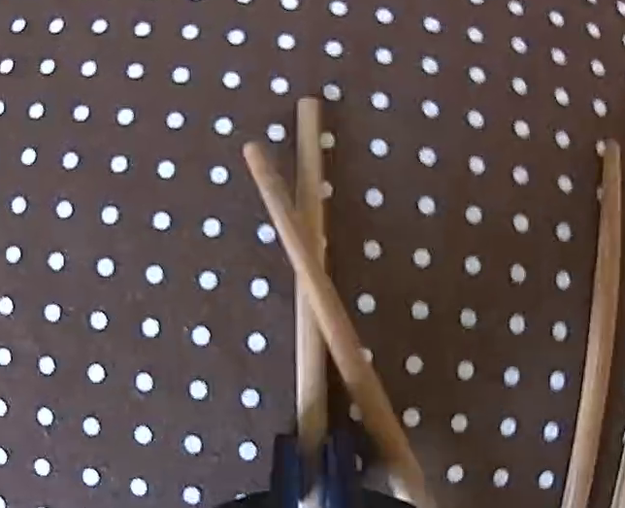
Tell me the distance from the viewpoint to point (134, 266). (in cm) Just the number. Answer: 13
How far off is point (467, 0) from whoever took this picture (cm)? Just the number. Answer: 15
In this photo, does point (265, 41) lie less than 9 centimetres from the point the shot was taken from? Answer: No.
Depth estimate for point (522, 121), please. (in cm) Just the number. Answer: 14
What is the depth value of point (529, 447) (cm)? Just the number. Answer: 13
